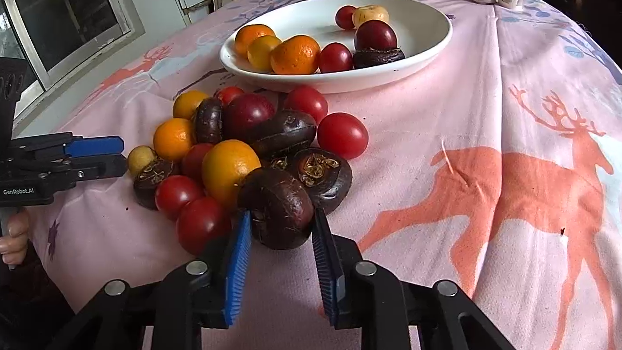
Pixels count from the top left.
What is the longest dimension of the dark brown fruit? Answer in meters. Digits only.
0.039
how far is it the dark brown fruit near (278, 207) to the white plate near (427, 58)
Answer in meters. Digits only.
0.164
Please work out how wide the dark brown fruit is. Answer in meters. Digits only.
0.026
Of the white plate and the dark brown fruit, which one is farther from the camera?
white plate
